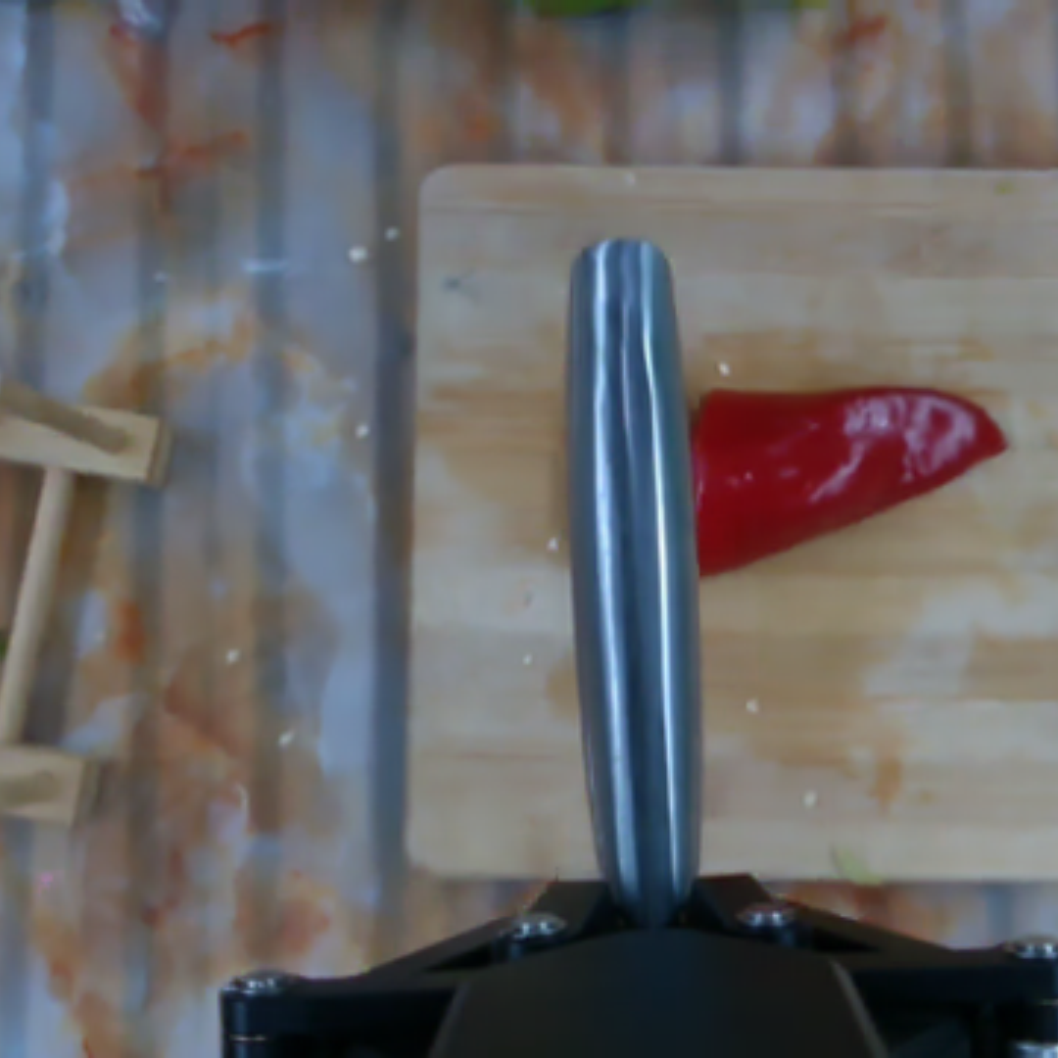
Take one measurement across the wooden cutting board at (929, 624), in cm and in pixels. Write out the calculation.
Real size ~ 23.4 cm
Edge pixels: (928, 878), (933, 176)
Apparent size = sqrt((933 - 928)**2 + (878 - 176)**2) = 702 px
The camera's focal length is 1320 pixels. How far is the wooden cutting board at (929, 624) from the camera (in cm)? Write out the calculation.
Depth = focal length * real size / apparent size = 1320 * 23.4 / 702 = 44.0 cm
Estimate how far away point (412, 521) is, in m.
0.451
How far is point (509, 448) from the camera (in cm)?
43.8
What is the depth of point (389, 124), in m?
0.468
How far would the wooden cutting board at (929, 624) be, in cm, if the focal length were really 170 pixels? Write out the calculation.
Depth = focal length * real size / apparent size = 170 * 23.4 / 702 = 5.7 cm
